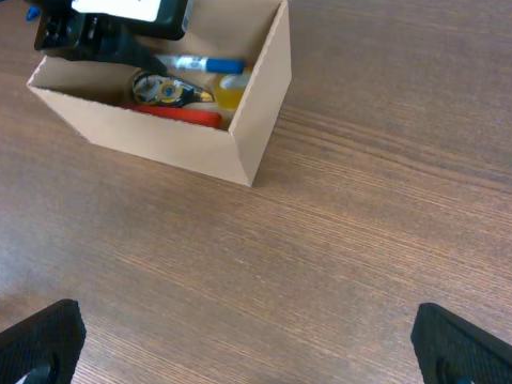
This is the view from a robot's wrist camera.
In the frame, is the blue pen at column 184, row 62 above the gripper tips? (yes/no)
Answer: Yes.
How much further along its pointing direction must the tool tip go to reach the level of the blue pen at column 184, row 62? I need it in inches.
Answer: 12.8 in.
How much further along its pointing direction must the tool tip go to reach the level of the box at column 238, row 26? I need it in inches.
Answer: 11.4 in.
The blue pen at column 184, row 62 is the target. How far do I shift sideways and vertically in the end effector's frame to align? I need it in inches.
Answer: Left 2.8 in and up 1.6 in.
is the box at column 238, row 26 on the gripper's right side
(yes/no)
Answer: No.
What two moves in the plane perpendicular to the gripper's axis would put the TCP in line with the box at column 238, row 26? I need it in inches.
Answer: Left 0.5 in and up 3.0 in.
